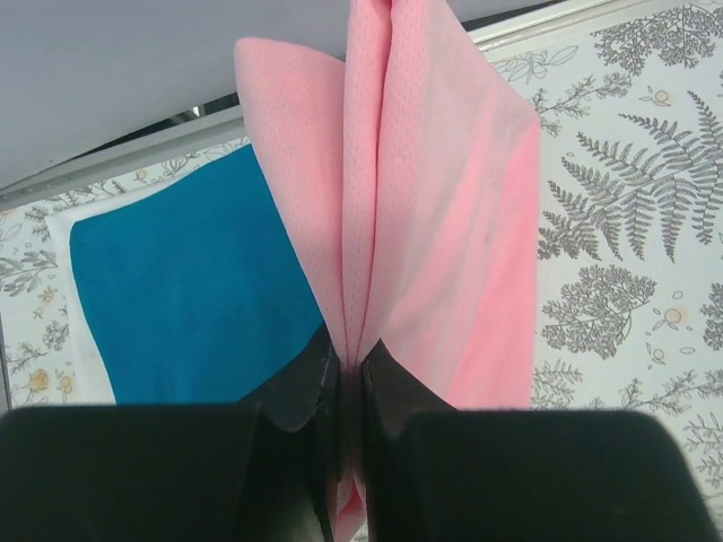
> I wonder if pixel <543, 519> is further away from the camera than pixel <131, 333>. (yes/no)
no
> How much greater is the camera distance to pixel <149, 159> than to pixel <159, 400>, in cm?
Pixel <149, 159> is farther by 6.9 centimeters.
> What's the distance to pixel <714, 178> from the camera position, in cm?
The depth is 27.7 centimeters.
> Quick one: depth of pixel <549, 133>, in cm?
29.8 centimeters.
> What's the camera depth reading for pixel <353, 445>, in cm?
Close to 10.1 centimeters.
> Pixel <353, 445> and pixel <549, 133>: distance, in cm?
It comes to 27.3 centimeters.
